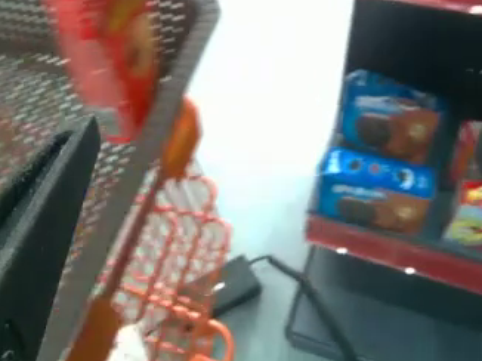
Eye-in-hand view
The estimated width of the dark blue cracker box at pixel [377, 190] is 11.5 cm.
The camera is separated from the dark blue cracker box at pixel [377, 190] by 50.5 cm.
